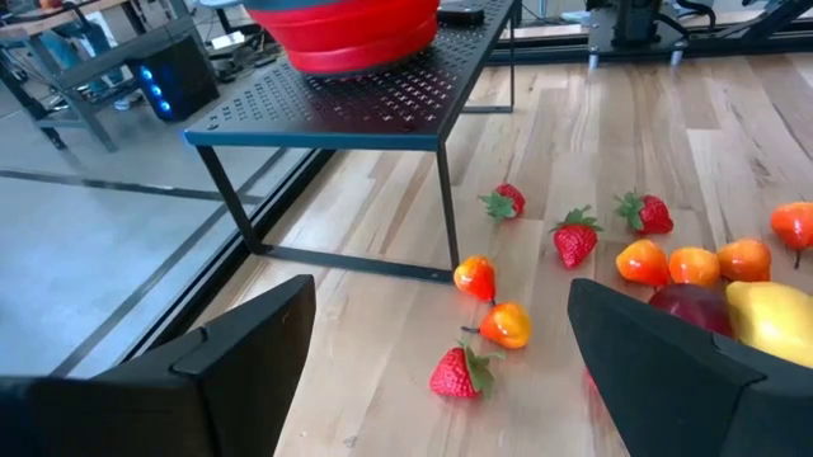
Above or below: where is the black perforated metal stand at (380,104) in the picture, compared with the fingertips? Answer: above
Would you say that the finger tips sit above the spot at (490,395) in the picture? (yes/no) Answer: yes
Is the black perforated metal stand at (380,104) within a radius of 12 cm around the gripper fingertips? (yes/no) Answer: no
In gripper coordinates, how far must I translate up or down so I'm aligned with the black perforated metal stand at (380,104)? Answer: 4.0 cm up
